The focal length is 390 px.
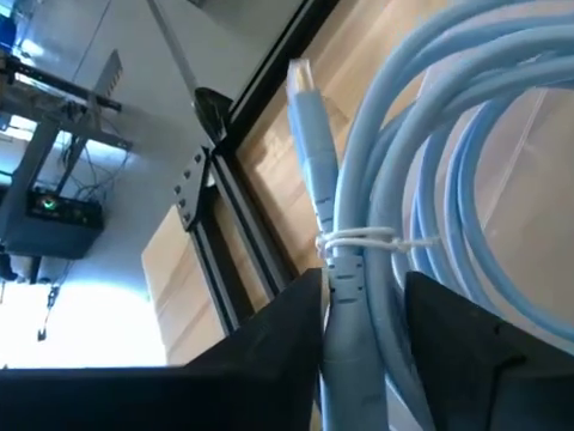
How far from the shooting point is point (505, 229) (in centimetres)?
19.3

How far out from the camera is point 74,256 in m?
3.158

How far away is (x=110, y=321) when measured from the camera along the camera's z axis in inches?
102.21

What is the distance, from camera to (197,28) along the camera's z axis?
2.682 metres

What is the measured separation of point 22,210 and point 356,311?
325.6cm

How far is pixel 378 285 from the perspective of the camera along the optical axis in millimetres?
93

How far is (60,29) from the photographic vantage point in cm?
448.8

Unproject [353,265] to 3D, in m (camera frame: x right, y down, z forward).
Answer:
(0.017, 0.012, 0.095)

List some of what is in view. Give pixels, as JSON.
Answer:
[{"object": "white tie", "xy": [354, 240]}, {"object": "blue cable", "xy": [343, 269]}]

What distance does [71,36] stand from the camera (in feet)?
13.905

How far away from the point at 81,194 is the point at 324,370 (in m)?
3.470

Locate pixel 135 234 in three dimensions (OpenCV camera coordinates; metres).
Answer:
(-0.970, 0.122, 2.620)

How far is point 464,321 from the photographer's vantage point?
71 millimetres

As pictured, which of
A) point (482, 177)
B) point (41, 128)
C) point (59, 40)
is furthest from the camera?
point (59, 40)

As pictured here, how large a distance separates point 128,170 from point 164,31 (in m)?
1.115

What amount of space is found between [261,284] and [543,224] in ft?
0.678

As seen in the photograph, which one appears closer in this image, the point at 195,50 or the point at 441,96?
the point at 441,96

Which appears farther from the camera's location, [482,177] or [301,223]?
[301,223]
